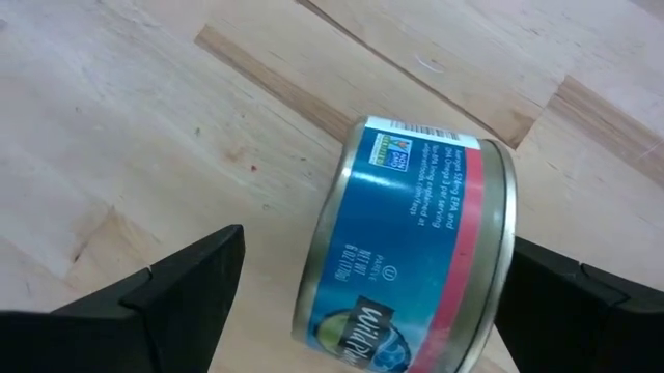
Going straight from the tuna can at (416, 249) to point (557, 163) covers 11.9 centimetres.
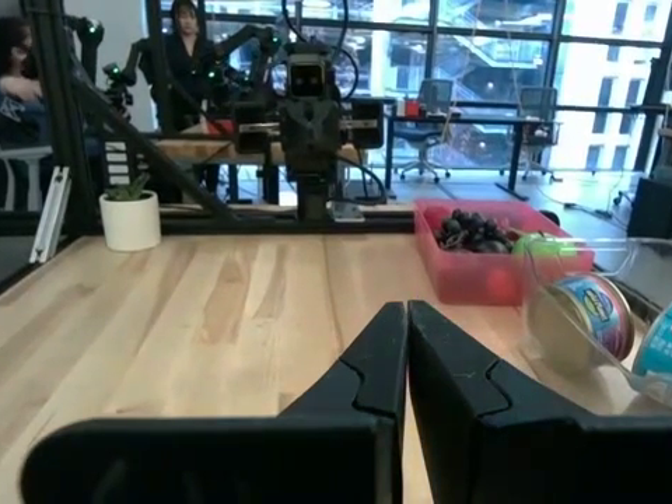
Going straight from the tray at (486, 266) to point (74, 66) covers 63.3 centimetres.
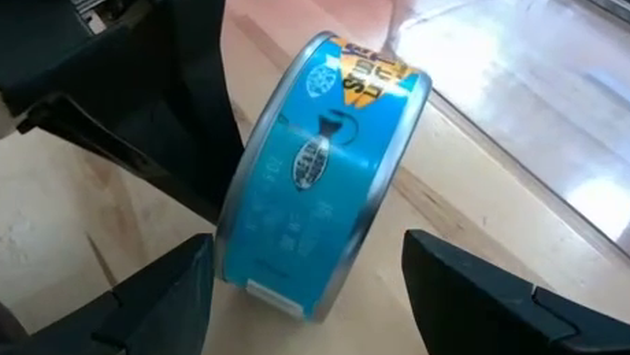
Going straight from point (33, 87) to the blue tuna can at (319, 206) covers 6.6 centimetres.
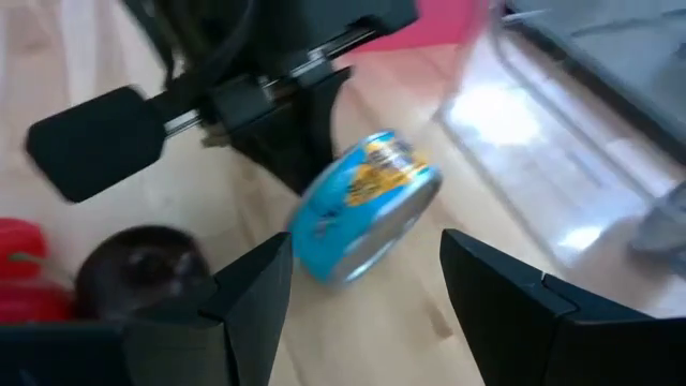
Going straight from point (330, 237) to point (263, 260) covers 6.8 centimetres.
